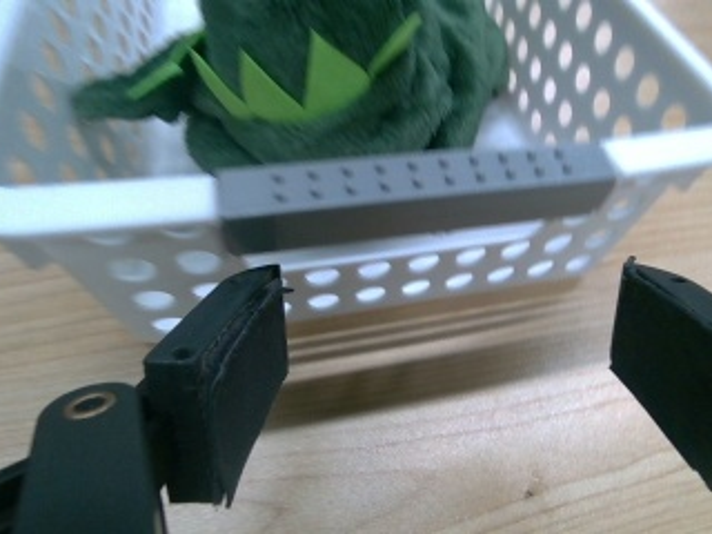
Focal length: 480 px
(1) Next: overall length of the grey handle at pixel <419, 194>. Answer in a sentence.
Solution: The longest side of the grey handle at pixel <419, 194> is approximately 3.3 inches.
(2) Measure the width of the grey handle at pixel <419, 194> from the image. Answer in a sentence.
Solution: A grasp on the grey handle at pixel <419, 194> requires a jaw opening of about 0.7 inches.
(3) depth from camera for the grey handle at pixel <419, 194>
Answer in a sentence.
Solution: In this image, the depth of the grey handle at pixel <419, 194> is roughly 3.9 inches.
